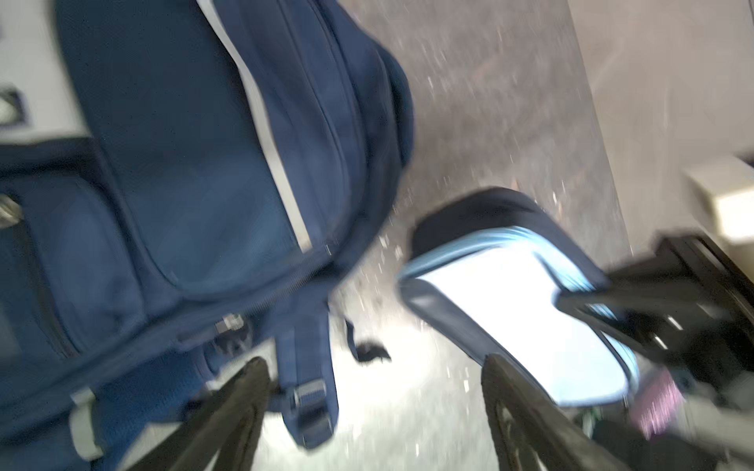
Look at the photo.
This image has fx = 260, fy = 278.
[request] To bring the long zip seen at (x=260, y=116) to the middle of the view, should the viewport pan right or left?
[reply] Left.
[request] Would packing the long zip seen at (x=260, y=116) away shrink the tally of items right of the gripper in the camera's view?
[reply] No.
